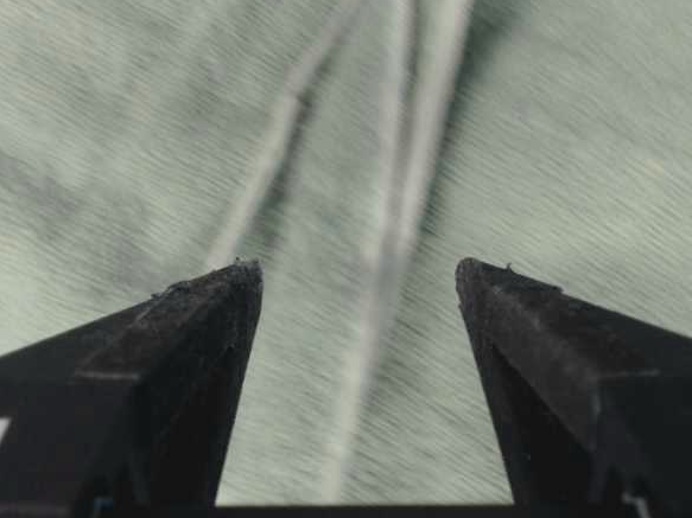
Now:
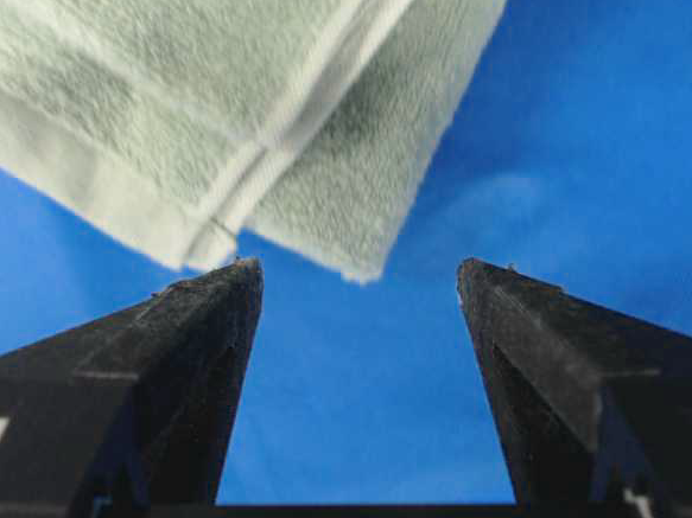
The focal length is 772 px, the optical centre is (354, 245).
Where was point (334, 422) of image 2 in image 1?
out of view
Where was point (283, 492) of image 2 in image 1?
out of view
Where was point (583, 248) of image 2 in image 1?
out of view
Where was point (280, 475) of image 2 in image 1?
out of view
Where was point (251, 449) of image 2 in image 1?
out of view
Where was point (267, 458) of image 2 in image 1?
out of view
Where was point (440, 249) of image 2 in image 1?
out of view
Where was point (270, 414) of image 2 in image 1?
out of view
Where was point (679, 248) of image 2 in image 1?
out of view
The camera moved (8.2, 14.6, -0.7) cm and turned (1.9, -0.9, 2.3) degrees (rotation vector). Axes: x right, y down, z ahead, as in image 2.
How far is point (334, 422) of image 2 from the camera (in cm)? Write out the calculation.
In image 1: out of view, so can't triangulate
Depth by eye ≈ 26.9 cm
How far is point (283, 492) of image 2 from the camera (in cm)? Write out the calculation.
In image 1: out of view, so can't triangulate
Depth by eye ≈ 26.9 cm
